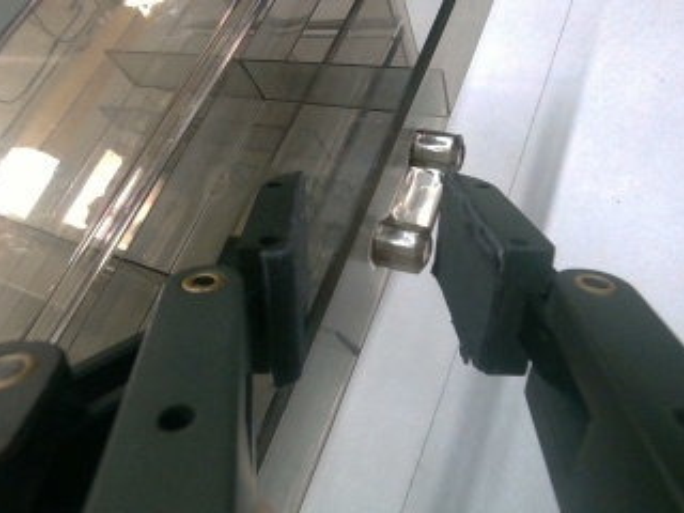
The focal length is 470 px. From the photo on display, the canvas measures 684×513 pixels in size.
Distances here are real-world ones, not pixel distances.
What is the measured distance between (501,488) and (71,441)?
130mm

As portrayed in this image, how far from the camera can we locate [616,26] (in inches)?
8.24

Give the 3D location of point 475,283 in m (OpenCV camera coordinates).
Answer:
(0.025, 0.005, 0.089)

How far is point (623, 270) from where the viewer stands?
16.3 cm

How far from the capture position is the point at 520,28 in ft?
0.748

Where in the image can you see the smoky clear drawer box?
(133, 150)

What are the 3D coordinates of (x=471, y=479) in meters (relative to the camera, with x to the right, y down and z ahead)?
(0.042, 0.073, 0.150)

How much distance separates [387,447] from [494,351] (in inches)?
3.63

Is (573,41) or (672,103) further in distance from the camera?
(573,41)

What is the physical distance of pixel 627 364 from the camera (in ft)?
0.198

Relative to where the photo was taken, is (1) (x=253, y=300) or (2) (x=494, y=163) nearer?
(1) (x=253, y=300)

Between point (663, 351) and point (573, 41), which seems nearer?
point (663, 351)

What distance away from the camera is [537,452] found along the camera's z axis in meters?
0.147

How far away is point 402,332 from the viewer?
179mm

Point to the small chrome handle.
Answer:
(417, 204)

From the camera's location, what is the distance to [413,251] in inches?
3.78

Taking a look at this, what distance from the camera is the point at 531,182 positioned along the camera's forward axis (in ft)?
0.621

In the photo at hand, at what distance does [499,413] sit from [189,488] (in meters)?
0.132

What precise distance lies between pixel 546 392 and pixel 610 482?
0.066 ft
